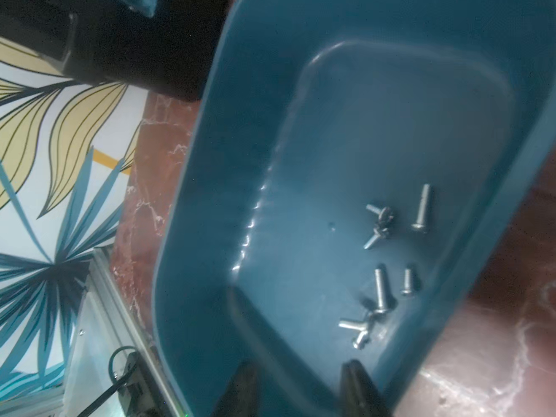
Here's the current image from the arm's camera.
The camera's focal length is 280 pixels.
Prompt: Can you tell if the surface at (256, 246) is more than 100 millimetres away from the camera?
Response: Yes.

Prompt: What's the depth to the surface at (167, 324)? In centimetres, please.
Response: About 21.1 centimetres.

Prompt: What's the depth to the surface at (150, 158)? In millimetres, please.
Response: About 379 millimetres.

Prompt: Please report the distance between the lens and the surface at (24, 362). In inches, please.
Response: About 20.0 inches.

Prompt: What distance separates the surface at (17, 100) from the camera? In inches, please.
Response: About 14.6 inches.

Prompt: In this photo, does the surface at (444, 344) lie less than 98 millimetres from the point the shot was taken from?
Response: No.

